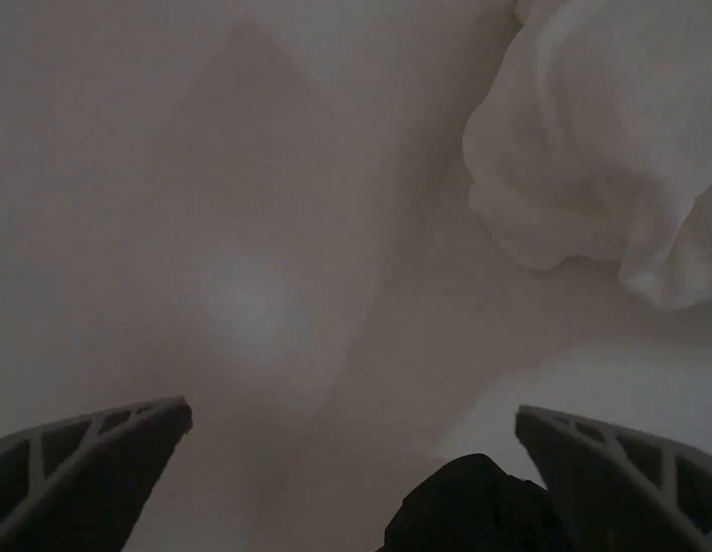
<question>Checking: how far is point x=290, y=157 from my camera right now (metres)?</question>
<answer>0.438 metres from the camera.</answer>
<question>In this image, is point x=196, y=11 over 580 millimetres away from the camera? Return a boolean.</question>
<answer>false</answer>
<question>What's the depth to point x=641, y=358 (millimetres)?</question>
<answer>292 millimetres.</answer>
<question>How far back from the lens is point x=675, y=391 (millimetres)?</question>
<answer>I'd estimate 266 millimetres.</answer>
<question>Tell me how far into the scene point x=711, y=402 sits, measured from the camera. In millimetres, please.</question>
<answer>Estimated at 250 millimetres.</answer>
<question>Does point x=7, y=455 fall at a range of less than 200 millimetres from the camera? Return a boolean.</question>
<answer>true</answer>
